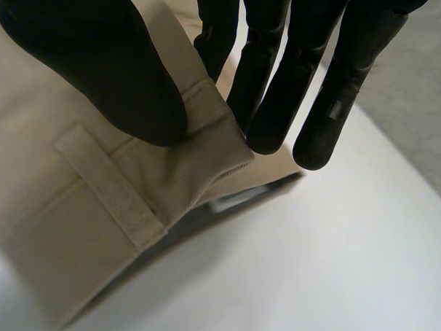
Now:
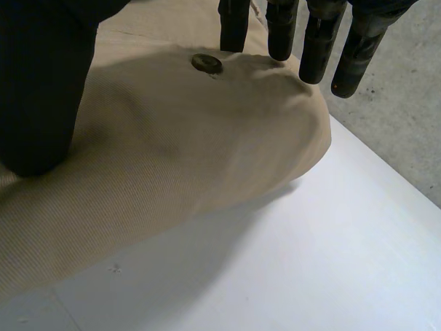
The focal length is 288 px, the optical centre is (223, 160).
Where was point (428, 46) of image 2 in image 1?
[427, 29]
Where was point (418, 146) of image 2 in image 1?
[407, 116]
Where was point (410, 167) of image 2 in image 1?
[398, 134]
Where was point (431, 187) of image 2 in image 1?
[413, 151]
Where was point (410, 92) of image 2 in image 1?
[406, 69]
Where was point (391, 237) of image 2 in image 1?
[345, 174]
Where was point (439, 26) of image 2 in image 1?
[438, 12]
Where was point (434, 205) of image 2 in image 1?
[412, 167]
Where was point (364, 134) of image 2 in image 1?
[364, 102]
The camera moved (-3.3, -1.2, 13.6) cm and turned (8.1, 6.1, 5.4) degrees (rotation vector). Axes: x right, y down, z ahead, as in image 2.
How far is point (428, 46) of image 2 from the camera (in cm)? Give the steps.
Same point in image 1: (427, 29)
Lens distortion: small
Corrected for the turn = (427, 29) rotated by (-8.1, -6.1, -5.4) degrees = (365, 67)
Parallax in x = 365 − 428 = -63 px
Pixels from centre = 365 − 223 = 142 px
Depth = (focal length × move right − pixels from centre × move ahead) ÷ parallax = (288 × (-3.3) − 142 × 13.6) ÷ (-63) = (-950.4 − 1931.2) ÷ (-63) = -2881.6 ÷ (-63) = 45.7 cm
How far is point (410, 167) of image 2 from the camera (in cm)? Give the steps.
Same point in image 1: (398, 134)
Lens distortion: small
Corrected for the turn = (398, 134) rotated by (-8.1, -6.1, -5.4) degrees = (356, 161)
Parallax in x = 356 − 410 = -54 px
Pixels from centre = 356 − 223 = 133 px
Depth = (focal length × move right − pixels from centre × move ahead) ÷ parallax = (288 × (-3.3) − 133 × 13.6) ÷ (-54) = (-950.4 − 1808.8) ÷ (-54) = -2759.2 ÷ (-54) = 51.1 cm
